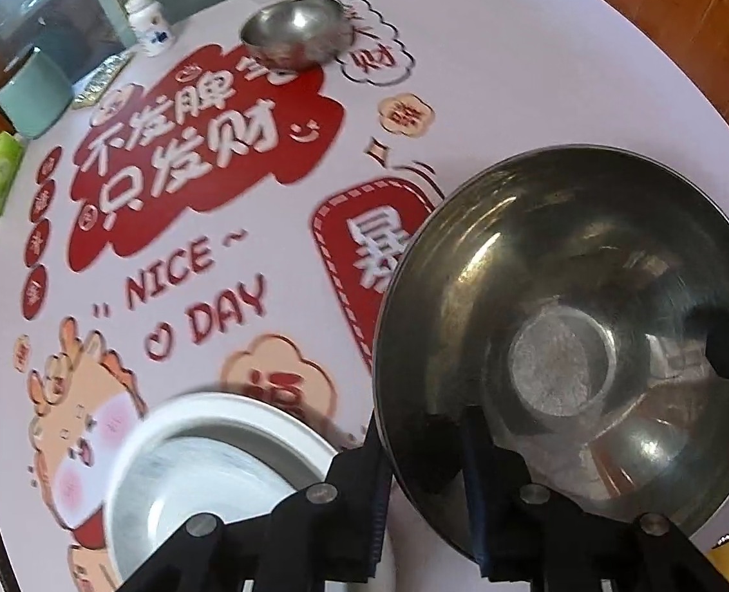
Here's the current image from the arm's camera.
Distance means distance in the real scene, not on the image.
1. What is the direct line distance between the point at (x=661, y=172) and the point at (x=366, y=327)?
216 mm.
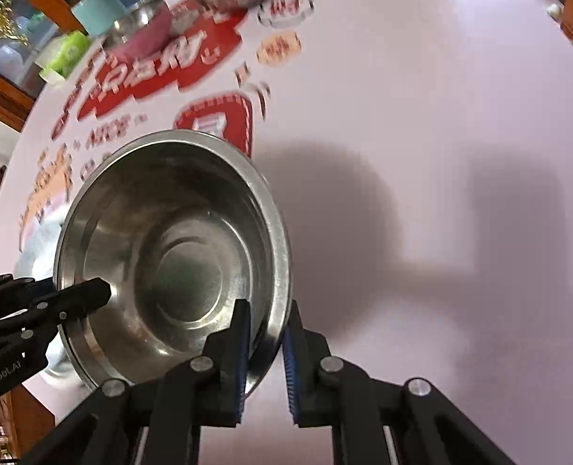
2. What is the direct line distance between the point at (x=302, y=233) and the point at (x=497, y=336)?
165 mm.
